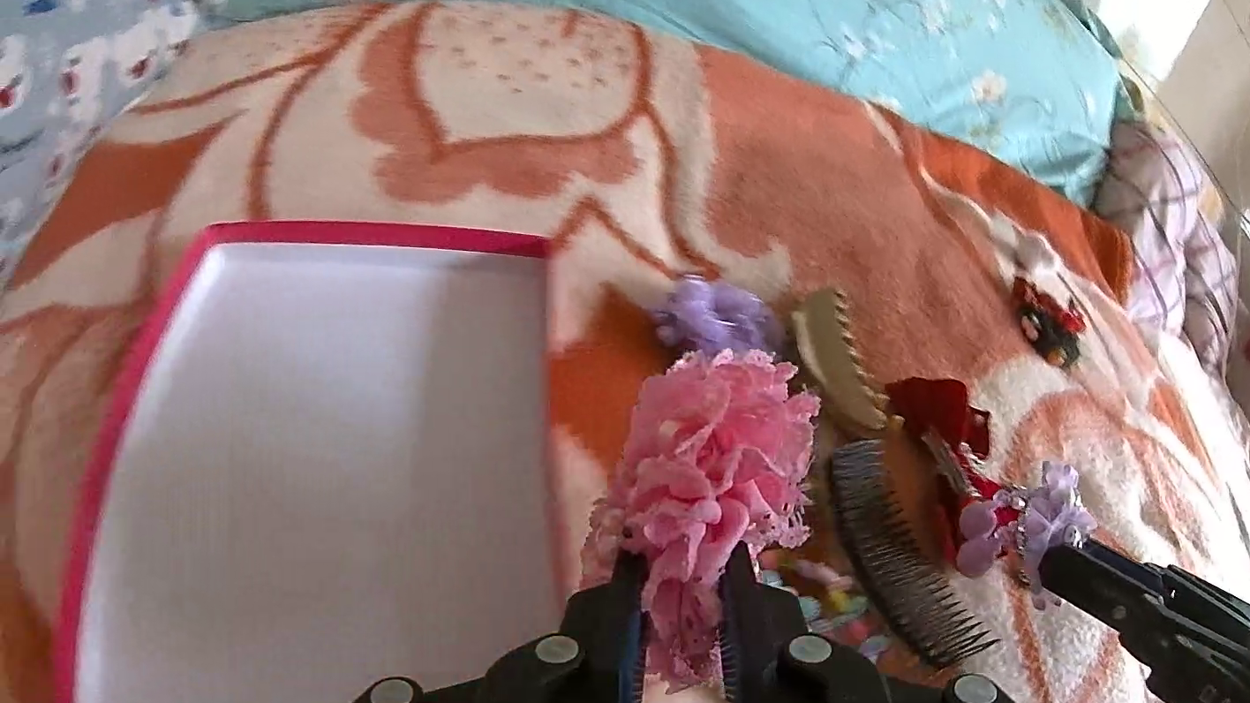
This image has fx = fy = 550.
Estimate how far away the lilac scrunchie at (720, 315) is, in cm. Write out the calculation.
Physical size ≈ 7.0 cm
Edge pixels: (655, 313), (775, 316)
Size in pixels = √((775 − 655)² + (316 − 313)²) = 120 px
Distance from the camera = focal length × physical size ÷ size in pixels = 550 × 7.0 ÷ 120 = 32.1 cm
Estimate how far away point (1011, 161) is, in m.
0.616
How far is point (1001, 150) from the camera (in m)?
0.602
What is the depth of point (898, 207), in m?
0.458
